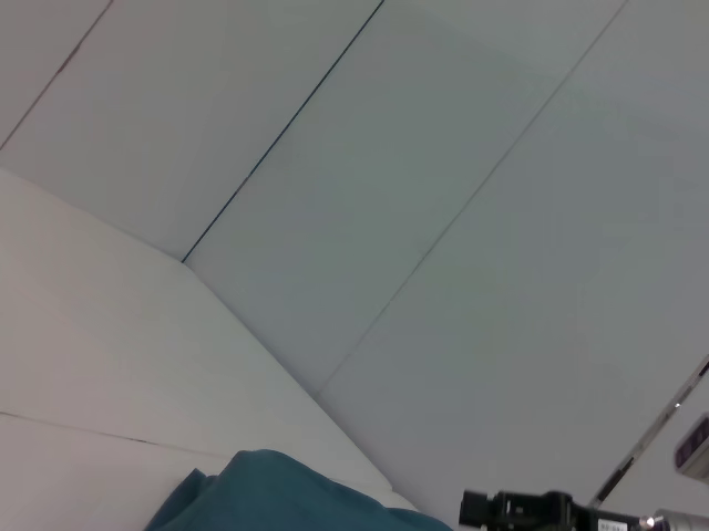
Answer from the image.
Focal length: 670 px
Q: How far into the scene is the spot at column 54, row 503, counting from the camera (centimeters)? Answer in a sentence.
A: Looking through the camera, the spot at column 54, row 503 is about 37.3 cm away.
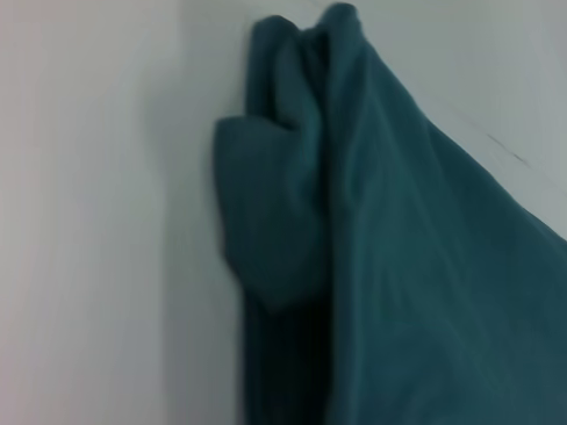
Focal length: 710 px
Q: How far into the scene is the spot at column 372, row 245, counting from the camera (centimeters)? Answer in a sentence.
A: Looking through the camera, the spot at column 372, row 245 is about 24.3 cm away.
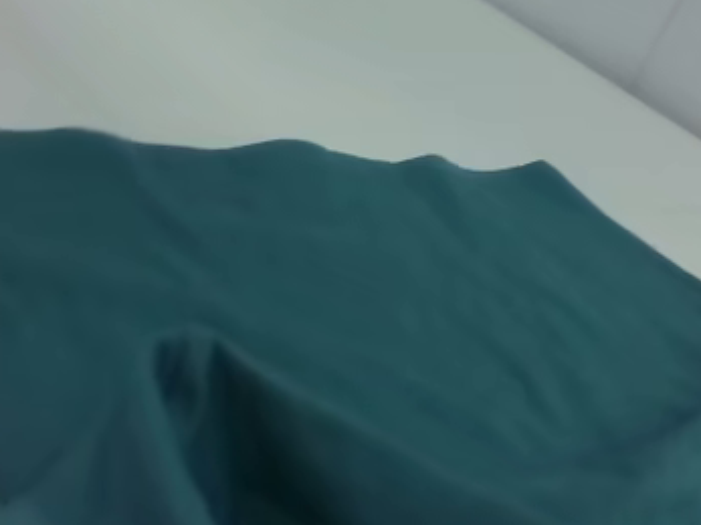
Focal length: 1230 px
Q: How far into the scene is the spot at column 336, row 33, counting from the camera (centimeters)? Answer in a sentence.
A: Looking through the camera, the spot at column 336, row 33 is about 89.6 cm away.
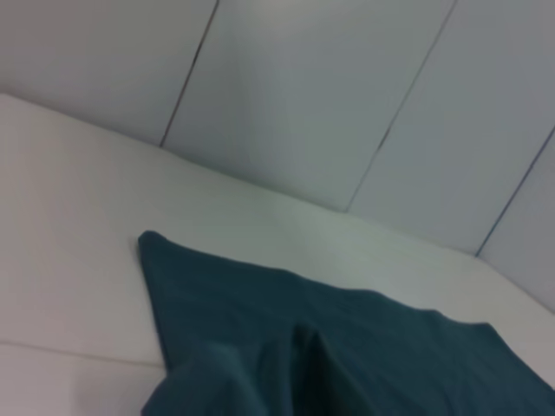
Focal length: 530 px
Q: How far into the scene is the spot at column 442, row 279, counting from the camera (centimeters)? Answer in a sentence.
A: Looking through the camera, the spot at column 442, row 279 is about 93.7 cm away.
